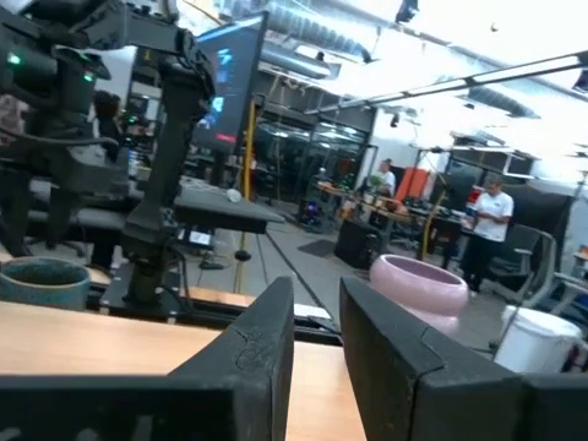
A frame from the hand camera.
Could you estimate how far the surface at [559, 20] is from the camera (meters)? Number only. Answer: 3.38
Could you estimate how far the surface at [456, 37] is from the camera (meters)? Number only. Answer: 3.97
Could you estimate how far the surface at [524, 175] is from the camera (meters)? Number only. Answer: 4.61
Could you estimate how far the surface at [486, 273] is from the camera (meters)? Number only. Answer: 3.78
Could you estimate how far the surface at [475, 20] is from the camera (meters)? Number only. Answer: 3.73
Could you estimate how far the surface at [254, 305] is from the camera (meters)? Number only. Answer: 0.09
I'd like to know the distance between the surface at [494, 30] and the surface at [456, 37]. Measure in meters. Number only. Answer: 0.36
